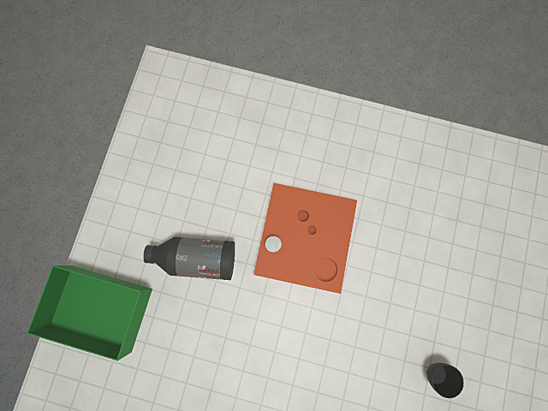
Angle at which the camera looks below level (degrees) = 80
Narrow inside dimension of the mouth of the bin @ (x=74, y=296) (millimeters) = 103
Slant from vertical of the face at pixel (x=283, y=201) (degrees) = 90
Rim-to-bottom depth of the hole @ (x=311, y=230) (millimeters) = 10
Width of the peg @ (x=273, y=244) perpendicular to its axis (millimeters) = 26
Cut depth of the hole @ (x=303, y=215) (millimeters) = 13
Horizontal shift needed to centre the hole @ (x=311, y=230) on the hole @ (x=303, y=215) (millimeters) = 29
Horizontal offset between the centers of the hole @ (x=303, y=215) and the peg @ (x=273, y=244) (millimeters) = 71
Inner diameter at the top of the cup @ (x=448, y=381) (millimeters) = 46
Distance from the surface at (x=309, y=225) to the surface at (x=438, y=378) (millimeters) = 326
